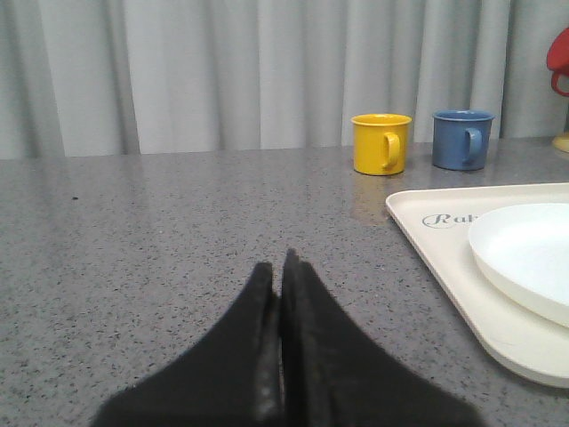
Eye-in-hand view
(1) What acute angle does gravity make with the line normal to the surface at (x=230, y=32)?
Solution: 89°.
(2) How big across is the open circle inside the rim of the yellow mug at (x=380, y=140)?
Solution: 2.7 in.
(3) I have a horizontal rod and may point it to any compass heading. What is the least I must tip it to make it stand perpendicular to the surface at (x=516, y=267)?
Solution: 89°.
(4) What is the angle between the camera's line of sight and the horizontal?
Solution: 22°.
